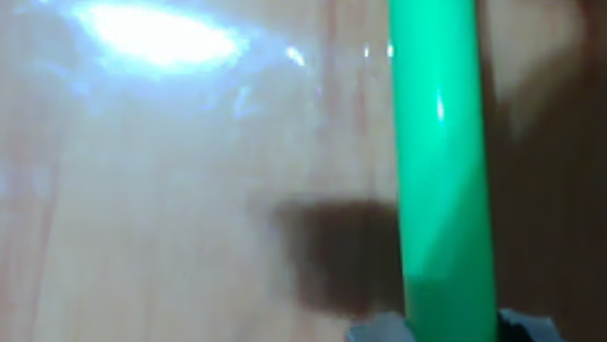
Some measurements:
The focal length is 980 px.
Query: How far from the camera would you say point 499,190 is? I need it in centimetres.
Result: About 28.0 cm.
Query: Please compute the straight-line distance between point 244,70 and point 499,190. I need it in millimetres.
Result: About 79 mm.
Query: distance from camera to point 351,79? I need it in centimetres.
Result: About 27.5 cm.
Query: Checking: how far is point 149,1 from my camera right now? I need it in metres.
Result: About 0.272 m.
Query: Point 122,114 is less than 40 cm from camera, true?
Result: Yep.
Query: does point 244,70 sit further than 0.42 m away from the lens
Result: Nope.
